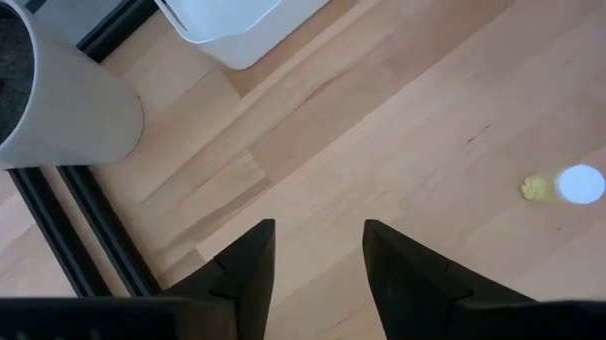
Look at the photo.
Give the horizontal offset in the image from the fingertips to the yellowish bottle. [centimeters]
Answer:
For the yellowish bottle: 18.4 cm right.
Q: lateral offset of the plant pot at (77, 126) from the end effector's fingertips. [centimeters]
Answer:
Maybe 18.8 cm left.
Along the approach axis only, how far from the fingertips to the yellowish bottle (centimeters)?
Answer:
Estimated 10.7 cm.
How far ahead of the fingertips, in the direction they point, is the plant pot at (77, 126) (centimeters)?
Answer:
Approximately 17.2 cm.
